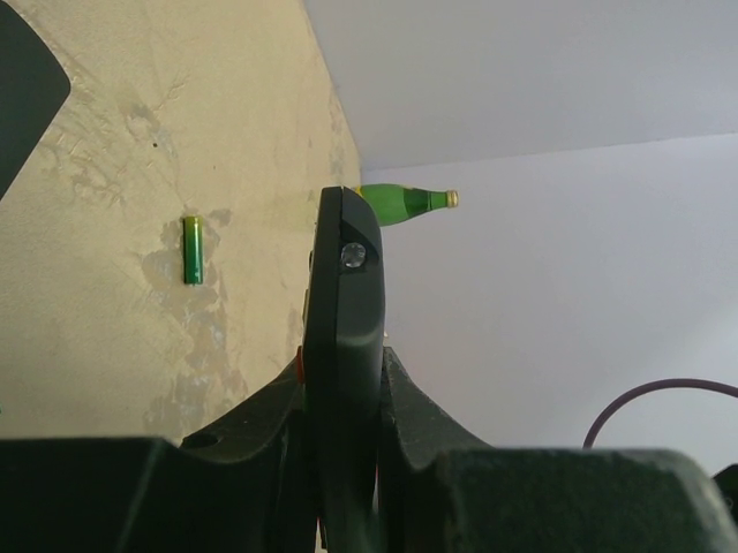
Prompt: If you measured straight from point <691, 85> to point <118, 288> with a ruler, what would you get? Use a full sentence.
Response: distance from point <691, 85> to point <118, 288> is roughly 90.3 cm

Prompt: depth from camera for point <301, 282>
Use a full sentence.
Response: The distance from the camera to point <301, 282> is 51.4 cm.

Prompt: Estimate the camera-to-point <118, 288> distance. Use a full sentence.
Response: Looking through the camera, point <118, 288> is about 22.2 cm away.

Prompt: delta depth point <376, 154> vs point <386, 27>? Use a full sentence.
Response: From the camera, point <376, 154> is more distant than point <386, 27> by 31.3 cm.

